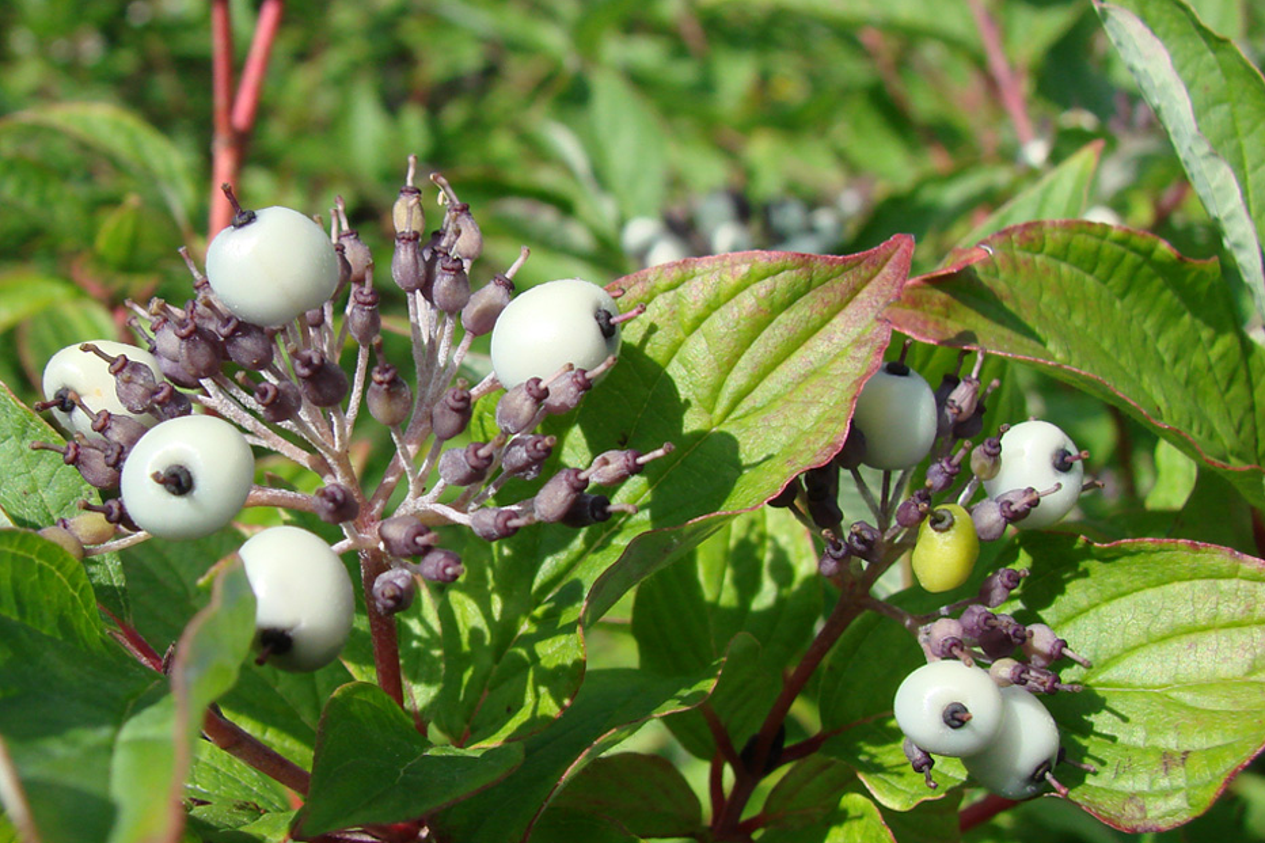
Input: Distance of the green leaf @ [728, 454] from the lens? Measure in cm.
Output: 10.2 centimetres
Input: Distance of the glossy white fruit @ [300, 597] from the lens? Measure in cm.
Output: 8.9 centimetres
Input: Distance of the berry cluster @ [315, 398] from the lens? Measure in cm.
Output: 9.9 centimetres
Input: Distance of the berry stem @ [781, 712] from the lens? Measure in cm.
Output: 11.3 centimetres
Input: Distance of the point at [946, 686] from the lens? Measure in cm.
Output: 9.6 centimetres
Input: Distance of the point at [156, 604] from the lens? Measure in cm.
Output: 11.2 centimetres
